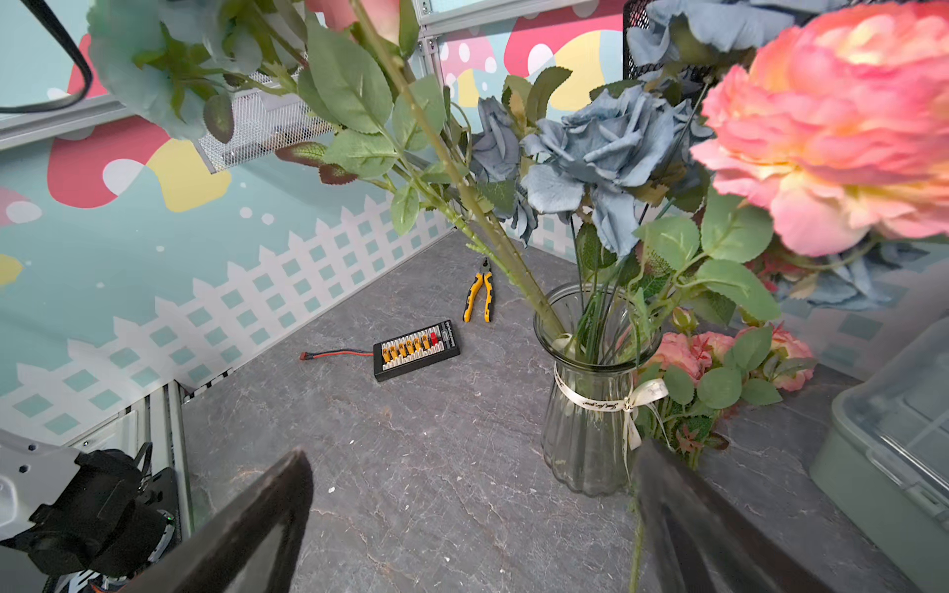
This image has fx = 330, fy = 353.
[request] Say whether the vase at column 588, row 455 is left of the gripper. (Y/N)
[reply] N
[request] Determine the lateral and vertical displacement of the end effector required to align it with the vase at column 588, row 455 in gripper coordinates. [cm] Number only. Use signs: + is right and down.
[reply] 11.9, 20.0
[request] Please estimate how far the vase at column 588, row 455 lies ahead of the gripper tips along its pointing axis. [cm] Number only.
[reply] 16.5
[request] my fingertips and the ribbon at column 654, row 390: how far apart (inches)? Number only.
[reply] 8.9
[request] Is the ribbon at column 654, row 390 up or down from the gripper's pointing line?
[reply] down
